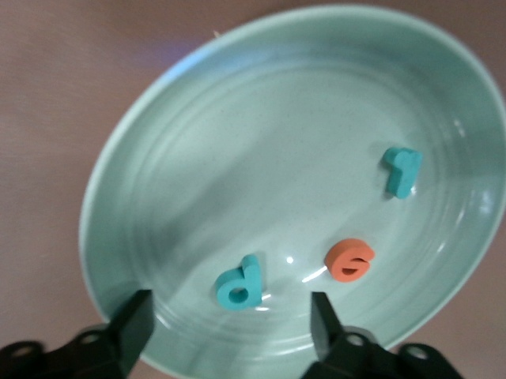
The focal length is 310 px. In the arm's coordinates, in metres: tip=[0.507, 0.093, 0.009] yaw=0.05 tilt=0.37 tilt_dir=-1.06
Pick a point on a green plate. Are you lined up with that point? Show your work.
Green plate: pixel (248, 153)
Going straight down, the gripper lands at: (234, 301)
Offset right in the image ~ 0.010 m
Offset up in the image ~ 0.082 m
Image right, in the arm's axes = (cos(yaw), sin(yaw)) = (cos(0.05), sin(0.05)) = (0.999, 0.050)
Image up, in the arm's axes = (-sin(yaw), cos(yaw)) = (-0.050, 0.999)
Move = offset right * image right + offset up * image up = 0.010 * (0.999, 0.050) + 0.082 * (-0.050, 0.999) = (0.006, 0.082) m
New position = tip + move = (0.507, 0.093) + (0.006, 0.082) = (0.513, 0.175) m
Distance to move = sqrt(0.006**2 + 0.082**2) = 0.082 m
Lined up (within 0.02 m)? 0.082 >= 0.02, so no
